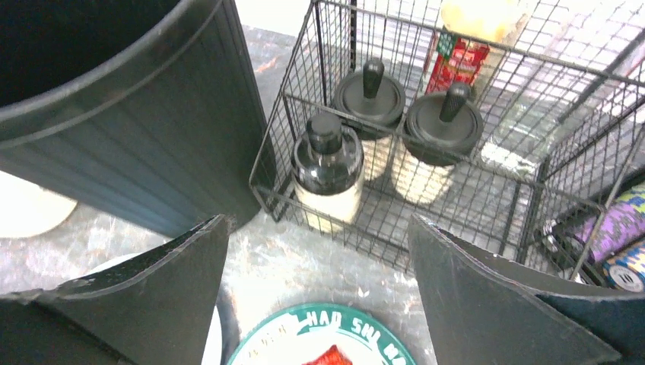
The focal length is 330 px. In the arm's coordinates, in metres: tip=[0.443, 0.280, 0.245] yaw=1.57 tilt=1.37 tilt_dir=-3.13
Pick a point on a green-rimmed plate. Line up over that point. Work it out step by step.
Green-rimmed plate: at (294, 336)
Going straight down, the gripper lands at: (335, 299)
Error right in the picture ≈ -0.042 m
Error up in the picture ≈ -0.036 m
Picture right, in the arm's axes = (cos(yaw), sin(yaw)) = (cos(1.57), sin(1.57)) = (0.001, 1.000)
Picture up, in the arm's axes = (-sin(yaw), cos(yaw)) = (-1.000, 0.001)
Move = error right · picture right + error up · picture up = -0.042 · (0.001, 1.000) + (-0.036) · (-1.000, 0.001) = (0.036, -0.042) m
New position = tip + move = (0.443, 0.280) + (0.036, -0.042) = (0.479, 0.238) m
Length of the move = √(0.036² + (-0.042)²) = 0.055 m
Lined up before the move (within 0.02 m)? 0.055 ≥ 0.02, so no
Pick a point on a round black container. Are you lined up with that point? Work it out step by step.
Round black container: at (444, 122)
Going straight down, the gripper lands at: (335, 299)
Error right in the picture ≈ 0.094 m
Error up in the picture ≈ 0.112 m
Picture right, in the arm's axes = (cos(yaw), sin(yaw)) = (cos(1.57), sin(1.57)) = (0.001, 1.000)
Picture up, in the arm's axes = (-sin(yaw), cos(yaw)) = (-1.000, 0.001)
Move = error right · picture right + error up · picture up = 0.094 · (0.001, 1.000) + 0.112 · (-1.000, 0.001) = (-0.112, 0.094) m
New position = tip + move = (0.443, 0.280) + (-0.112, 0.094) = (0.331, 0.374) m
Length of the move = √((-0.112)² + 0.094²) = 0.146 m
Lined up (within 0.02 m)? 0.146 ≥ 0.02, so no
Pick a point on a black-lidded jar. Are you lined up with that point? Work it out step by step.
Black-lidded jar: at (328, 150)
Going straight down, the gripper lands at: (335, 299)
Error right in the picture ≈ 0.002 m
Error up in the picture ≈ 0.079 m
Picture right, in the arm's axes = (cos(yaw), sin(yaw)) = (cos(1.57), sin(1.57)) = (0.001, 1.000)
Picture up, in the arm's axes = (-sin(yaw), cos(yaw)) = (-1.000, 0.001)
Move = error right · picture right + error up · picture up = 0.002 · (0.001, 1.000) + 0.079 · (-1.000, 0.001) = (-0.079, 0.002) m
New position = tip + move = (0.443, 0.280) + (-0.079, 0.002) = (0.364, 0.282) m
Length of the move = √((-0.079)² + 0.002²) = 0.079 m
Lined up (within 0.02 m)? 0.079 ≥ 0.02, so no
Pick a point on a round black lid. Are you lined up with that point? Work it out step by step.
Round black lid: at (370, 94)
Going straight down, the gripper lands at: (335, 299)
Error right in the picture ≈ 0.037 m
Error up in the picture ≈ 0.139 m
Picture right, in the arm's axes = (cos(yaw), sin(yaw)) = (cos(1.57), sin(1.57)) = (0.001, 1.000)
Picture up, in the arm's axes = (-sin(yaw), cos(yaw)) = (-1.000, 0.001)
Move = error right · picture right + error up · picture up = 0.037 · (0.001, 1.000) + 0.139 · (-1.000, 0.001) = (-0.139, 0.037) m
New position = tip + move = (0.443, 0.280) + (-0.139, 0.037) = (0.304, 0.317) m
Length of the move = √((-0.139)² + 0.037²) = 0.144 m
Lined up (within 0.02 m)? 0.144 ≥ 0.02, so no
